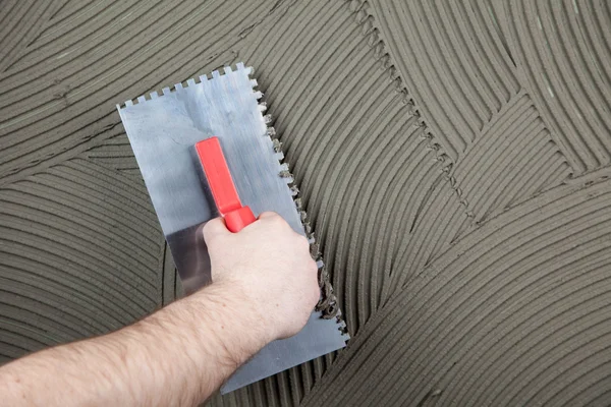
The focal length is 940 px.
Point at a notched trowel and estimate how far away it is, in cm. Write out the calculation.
Position in the image: (197, 197)
Opposite edges: (175, 84), (294, 365)
Size in pixels = √((294 − 175)² + (365 − 84)²) = 305 px
True size ≈ 27.5 cm
Distance from the camera = focal length × true size / size in pixels = 940 × 27.5 / 305 = 84.8 cm
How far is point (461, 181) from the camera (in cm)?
89.2
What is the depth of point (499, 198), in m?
0.891
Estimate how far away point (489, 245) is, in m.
0.886
